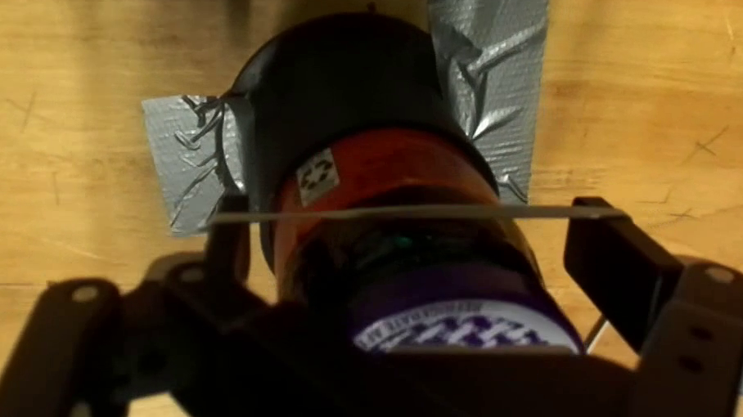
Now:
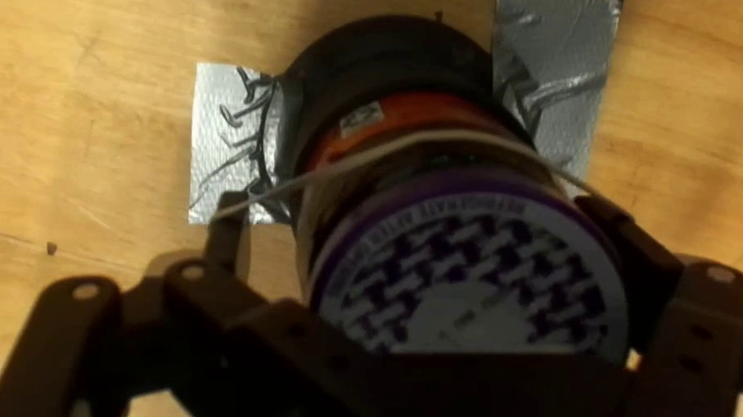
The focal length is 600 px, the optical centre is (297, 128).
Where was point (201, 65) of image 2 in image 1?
[146, 102]
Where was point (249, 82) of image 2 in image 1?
[197, 108]
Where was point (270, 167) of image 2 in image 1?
[238, 178]
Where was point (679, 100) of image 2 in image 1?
[619, 37]
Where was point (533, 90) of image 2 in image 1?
[477, 57]
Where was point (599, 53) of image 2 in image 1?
[536, 8]
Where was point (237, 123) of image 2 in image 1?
[196, 146]
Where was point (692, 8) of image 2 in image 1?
out of view
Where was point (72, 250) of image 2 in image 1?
hidden
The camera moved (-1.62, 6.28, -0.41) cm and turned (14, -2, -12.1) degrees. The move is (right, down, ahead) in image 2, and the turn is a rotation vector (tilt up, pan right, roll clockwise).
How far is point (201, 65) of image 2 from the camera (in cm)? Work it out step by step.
Same point in image 1: (146, 102)
Lens distortion: small
With the camera's turn undone = (146, 102) rotated by (-14, 2, 12.1) degrees = (159, 219)
Shift in y = 219 − 65 = 154 px
Pixels from centre = 219 − 128 = 91 px
Depth = (focal length × move down − pixels from centre × move ahead) / shift = (600 × 6.28 − 91 × (-0.41)) / 154 = (3768 − (-37.31)) / 154 = 3805.31 / 154 = 24.7 cm
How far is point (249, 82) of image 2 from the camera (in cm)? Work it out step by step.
Same point in image 1: (197, 108)
Lens distortion: small
With the camera's turn undone = (197, 108) rotated by (-14, 2, 12.1) degrees = (208, 236)
Shift in y = 236 − 82 = 154 px
Pixels from centre = 236 − 128 = 108 px
Depth = (focal length × move down − pixels from centre × move ahead) / shift = (600 × 6.28 − 108 × (-0.41)) / 154 = (3768 − (-44.28)) / 154 = 3812.28 / 154 = 24.8 cm
